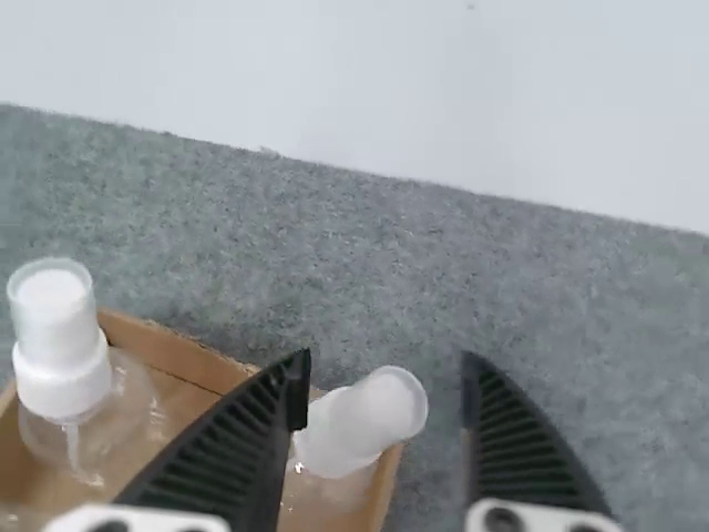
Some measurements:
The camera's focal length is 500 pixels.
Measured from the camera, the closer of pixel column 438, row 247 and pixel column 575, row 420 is pixel column 575, row 420.
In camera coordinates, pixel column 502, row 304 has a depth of 33.9 centimetres.
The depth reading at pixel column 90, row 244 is 30.7 centimetres.
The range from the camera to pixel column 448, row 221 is 36.8 centimetres.
